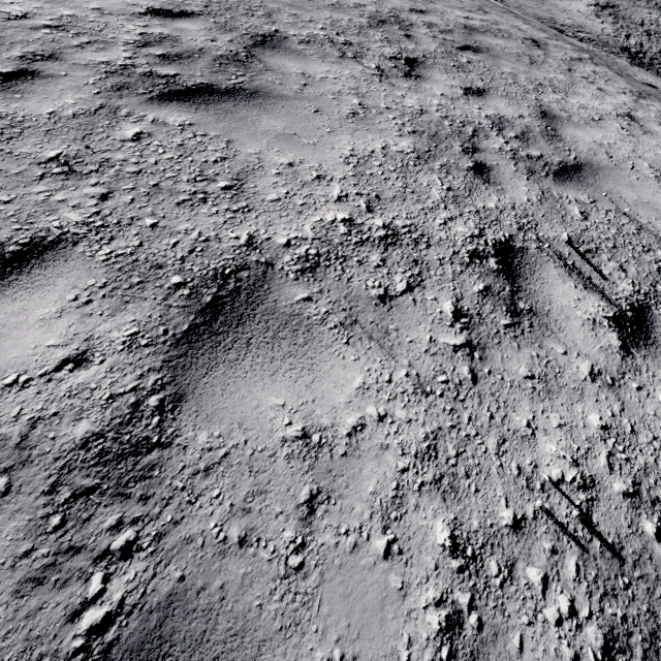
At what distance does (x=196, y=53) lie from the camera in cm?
350

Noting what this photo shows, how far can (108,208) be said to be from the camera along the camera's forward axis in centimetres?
206

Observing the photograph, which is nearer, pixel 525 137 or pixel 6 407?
pixel 6 407

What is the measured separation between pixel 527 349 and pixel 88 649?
8.09 feet

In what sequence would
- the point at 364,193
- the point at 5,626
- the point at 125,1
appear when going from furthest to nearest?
1. the point at 125,1
2. the point at 364,193
3. the point at 5,626

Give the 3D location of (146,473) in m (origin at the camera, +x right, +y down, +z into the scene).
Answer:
(-0.74, 0.57, 1.32)

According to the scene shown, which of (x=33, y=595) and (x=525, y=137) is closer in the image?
(x=33, y=595)

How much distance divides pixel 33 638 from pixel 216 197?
2294 millimetres

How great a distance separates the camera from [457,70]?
17.1 feet

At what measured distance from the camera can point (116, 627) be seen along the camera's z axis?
1067mm

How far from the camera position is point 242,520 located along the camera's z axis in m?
1.30

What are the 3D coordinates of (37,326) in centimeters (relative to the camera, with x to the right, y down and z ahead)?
(-138, -2, 155)

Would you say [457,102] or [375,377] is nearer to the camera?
[375,377]

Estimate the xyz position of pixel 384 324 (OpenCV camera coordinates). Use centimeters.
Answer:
(33, -3, 200)

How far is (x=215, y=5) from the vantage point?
4457 mm

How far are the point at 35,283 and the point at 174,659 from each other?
1.74m

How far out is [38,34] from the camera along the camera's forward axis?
9.87 feet

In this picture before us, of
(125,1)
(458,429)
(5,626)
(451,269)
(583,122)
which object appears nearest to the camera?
(5,626)

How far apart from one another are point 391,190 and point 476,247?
86 cm

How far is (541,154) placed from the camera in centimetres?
401

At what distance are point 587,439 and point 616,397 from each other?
46 centimetres

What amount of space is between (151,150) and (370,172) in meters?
1.76

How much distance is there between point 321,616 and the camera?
1.19 meters
